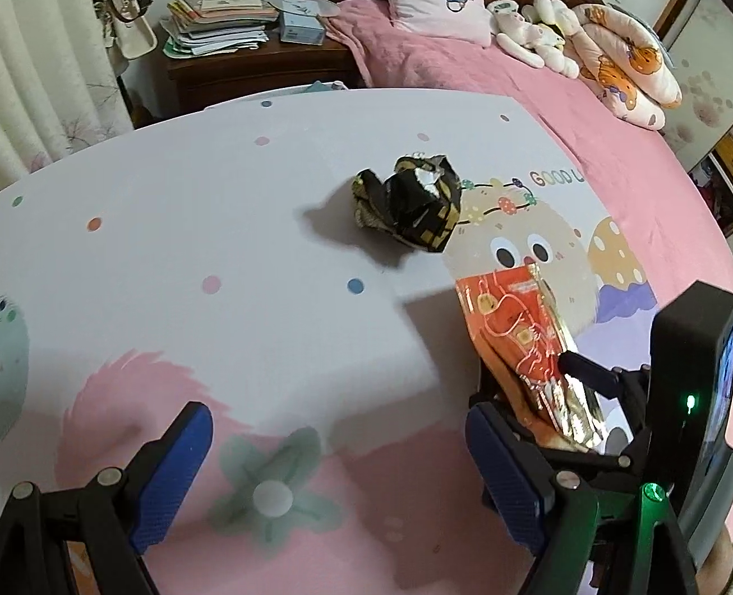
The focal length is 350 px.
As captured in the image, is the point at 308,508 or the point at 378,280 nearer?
the point at 308,508

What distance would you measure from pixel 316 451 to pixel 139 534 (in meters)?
0.12

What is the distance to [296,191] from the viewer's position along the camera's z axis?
0.790ft

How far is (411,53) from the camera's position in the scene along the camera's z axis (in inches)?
26.14

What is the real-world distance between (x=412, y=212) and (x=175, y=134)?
217mm

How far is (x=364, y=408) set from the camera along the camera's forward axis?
7.39 inches

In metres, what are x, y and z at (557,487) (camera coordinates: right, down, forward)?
(0.050, 0.047, 0.069)

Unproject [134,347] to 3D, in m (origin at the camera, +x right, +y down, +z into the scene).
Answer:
(-0.136, 0.029, 0.168)

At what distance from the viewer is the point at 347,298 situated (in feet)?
0.70

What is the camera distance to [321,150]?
0.27m

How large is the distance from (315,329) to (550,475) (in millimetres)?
153

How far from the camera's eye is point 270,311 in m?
0.20

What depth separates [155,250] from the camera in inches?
7.74

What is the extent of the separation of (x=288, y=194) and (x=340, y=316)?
100 mm

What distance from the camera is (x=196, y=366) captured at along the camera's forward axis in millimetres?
174

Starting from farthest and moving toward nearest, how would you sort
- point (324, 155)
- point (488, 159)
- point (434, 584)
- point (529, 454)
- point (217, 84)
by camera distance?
point (217, 84), point (488, 159), point (324, 155), point (434, 584), point (529, 454)

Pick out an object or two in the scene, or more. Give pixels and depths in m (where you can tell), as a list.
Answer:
- cartoon-printed play mat (169, 248): 0.199 m
- pink blanket (617, 169)
- nightstand (246, 64): 0.643 m
- rolled quilt (628, 64)
- crumpled black-and-gold wrapper (409, 203): 0.197 m

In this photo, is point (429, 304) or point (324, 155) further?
point (324, 155)
